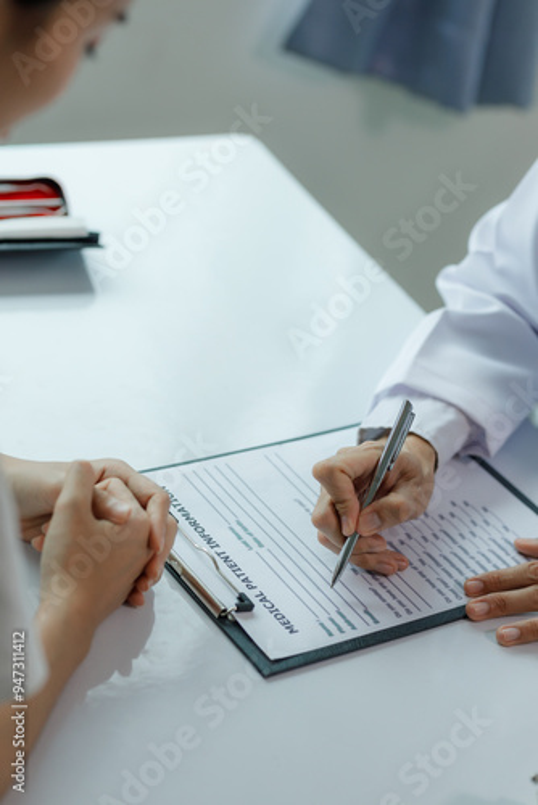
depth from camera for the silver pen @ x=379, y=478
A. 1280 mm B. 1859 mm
A. 1280 mm
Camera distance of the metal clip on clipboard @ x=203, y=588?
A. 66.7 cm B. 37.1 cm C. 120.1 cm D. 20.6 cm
C. 120.1 cm
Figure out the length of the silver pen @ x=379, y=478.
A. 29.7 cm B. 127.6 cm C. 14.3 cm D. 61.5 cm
C. 14.3 cm
